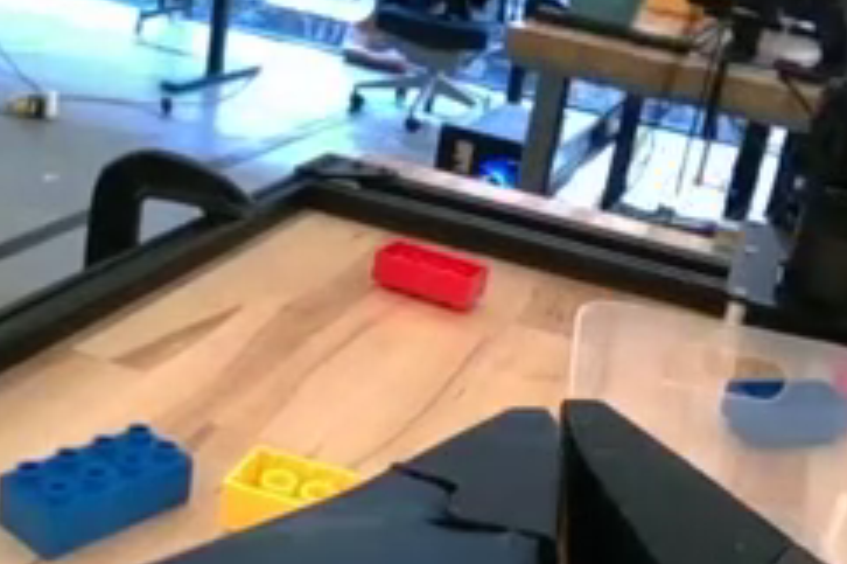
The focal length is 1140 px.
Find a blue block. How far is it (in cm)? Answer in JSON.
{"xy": [106, 485], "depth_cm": 41.3}
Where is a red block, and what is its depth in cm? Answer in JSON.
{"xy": [425, 274], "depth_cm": 69.6}
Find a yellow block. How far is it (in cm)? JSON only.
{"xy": [278, 478], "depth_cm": 43.5}
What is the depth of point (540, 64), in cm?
204.6
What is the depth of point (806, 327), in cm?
73.5
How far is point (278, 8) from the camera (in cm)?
456.6
